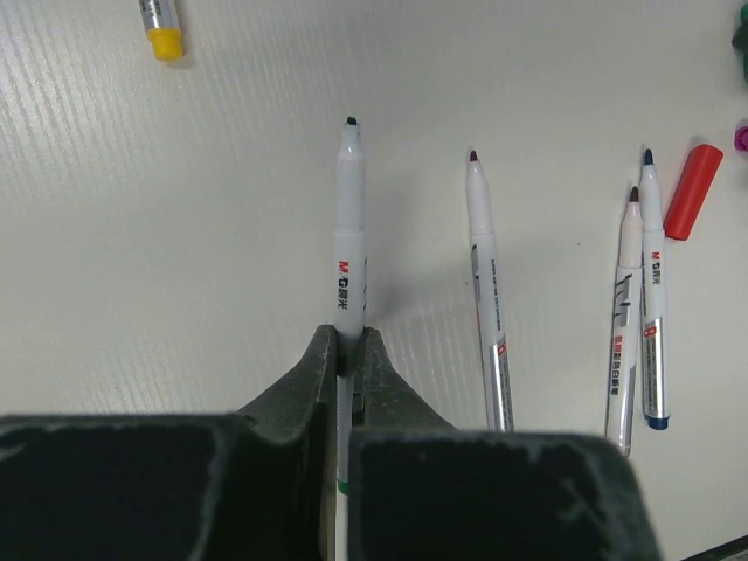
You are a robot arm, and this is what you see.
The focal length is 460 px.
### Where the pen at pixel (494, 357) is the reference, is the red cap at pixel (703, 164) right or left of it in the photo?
right

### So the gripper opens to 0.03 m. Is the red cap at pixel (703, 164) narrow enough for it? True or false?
true

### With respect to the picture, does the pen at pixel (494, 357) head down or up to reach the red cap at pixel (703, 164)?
up

